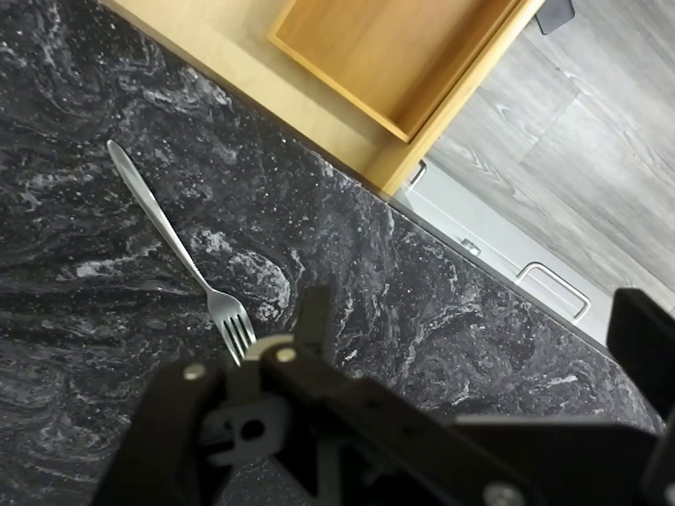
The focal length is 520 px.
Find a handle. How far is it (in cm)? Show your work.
Pixel: (124, 166)
Opposite edges: (108, 141), (205, 290)
Span in pixels = √((205 - 108)² + (290 - 141)²) = 178 px
Physical span ≈ 12.6 cm
Depth = focal length · physical span / span in pixels = 520 · 12.6 / 178 = 36.8 cm
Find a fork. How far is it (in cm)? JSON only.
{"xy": [224, 306], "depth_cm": 41.5}
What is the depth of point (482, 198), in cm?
136.6
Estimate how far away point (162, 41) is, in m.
0.341
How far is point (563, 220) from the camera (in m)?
1.429
